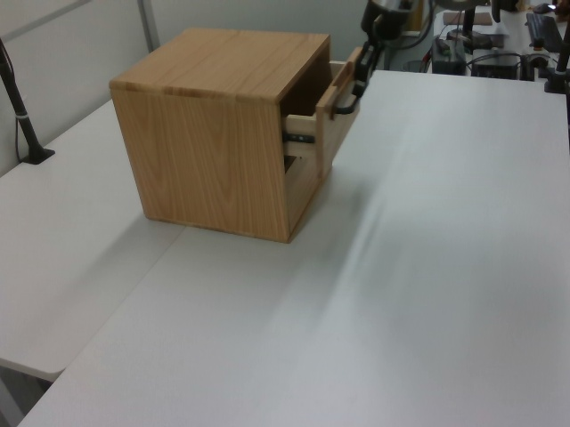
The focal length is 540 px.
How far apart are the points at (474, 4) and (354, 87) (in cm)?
28.8
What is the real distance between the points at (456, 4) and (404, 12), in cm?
16.1
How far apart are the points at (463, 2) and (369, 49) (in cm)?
20.3
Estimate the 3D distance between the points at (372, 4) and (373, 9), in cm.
1.7
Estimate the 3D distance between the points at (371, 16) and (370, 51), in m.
0.058
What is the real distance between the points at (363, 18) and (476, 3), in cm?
21.2
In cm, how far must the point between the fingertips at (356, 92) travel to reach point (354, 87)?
2.1
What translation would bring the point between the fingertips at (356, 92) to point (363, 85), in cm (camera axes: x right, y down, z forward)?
1.1, -0.9, -2.1
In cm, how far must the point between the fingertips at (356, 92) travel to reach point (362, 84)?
3.2
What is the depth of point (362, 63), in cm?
94.7
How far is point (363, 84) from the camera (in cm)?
102.8
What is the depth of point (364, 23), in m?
0.941
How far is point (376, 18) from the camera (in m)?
0.919
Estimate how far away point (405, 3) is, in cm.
88.9
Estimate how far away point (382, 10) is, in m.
0.928
